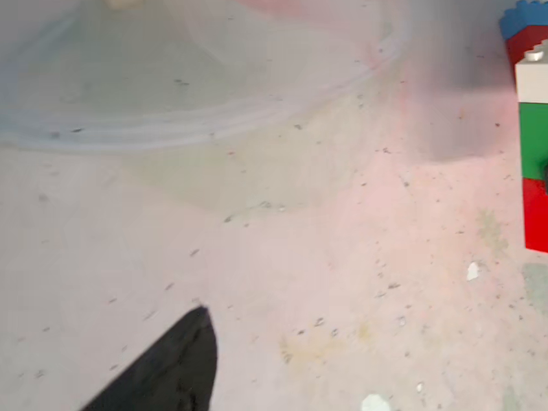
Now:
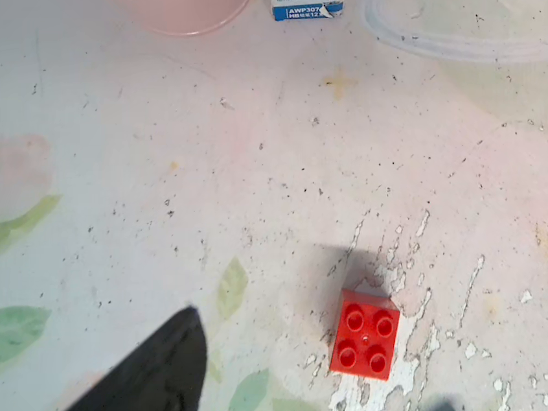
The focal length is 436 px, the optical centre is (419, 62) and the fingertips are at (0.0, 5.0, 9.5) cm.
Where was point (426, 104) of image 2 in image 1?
[102, 223]
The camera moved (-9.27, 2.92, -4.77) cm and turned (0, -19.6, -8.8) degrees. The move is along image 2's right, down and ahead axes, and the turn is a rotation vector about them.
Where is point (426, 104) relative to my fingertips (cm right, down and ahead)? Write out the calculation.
Match in image 1: (102, 223)
Lens distortion: small
Corrected for the turn = (102, 223) rotated by (0, 19.6, 8.8) degrees = (274, 165)
Parallax in x = 274 − 426 = -152 px
Pixels from centre = 274 − 419 = -145 px
Depth = (focal length × move right − pixels from centre × move ahead) / parallax = (436 × (-9.27) − (-145) × (-4.77)) / (-152) = (-4041.72 − 691.65) / (-152) = -4733.37 / (-152) = 31.1 cm
Right of the camera ≈ 0.5 cm
Down from the camera ≈ 2.8 cm
From the fingertips = (right, down, depth) − fingertips = (0.5, 2.8, 31.1) − (0.0, 5.0, 9.5) = (0.5, -2.2, 21.6) cm
Would the fingertips close on that exact spot? no
